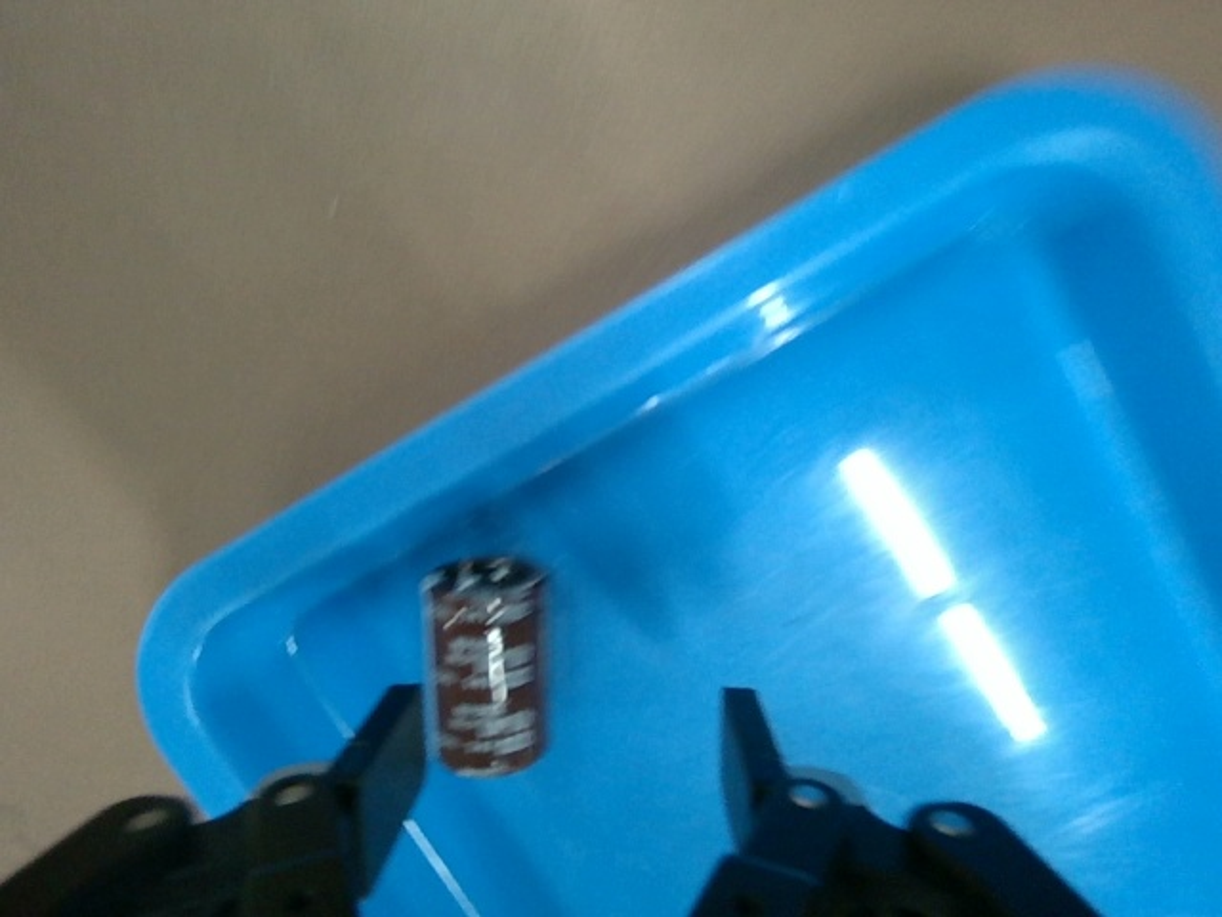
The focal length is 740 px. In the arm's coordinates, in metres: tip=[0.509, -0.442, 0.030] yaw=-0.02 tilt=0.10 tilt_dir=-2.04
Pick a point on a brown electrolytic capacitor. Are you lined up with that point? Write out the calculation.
Brown electrolytic capacitor: pixel (489, 667)
Spot straight below the gripper: (582, 682)
Error right in the image ≈ -0.016 m
Error up in the image ≈ 0.020 m
Image right, in the arm's axes = (cos(yaw), sin(yaw)) = (cos(-0.02), sin(-0.02)) = (1.000, -0.020)
Image up, in the arm's axes = (-sin(yaw), cos(yaw)) = (0.020, 1.000)
Move = error right × image right + error up × image up = -0.016 × (1.000, -0.020) + 0.020 × (0.020, 1.000) = (-0.016, 0.020) m
New position = tip + move = (0.509, -0.442) + (-0.016, 0.020) = (0.493, -0.422) m
Distance to move = √((-0.016)² + 0.020²) = 0.026 m
Lined up (within 0.02 m)? 0.026 ≥ 0.02, so no
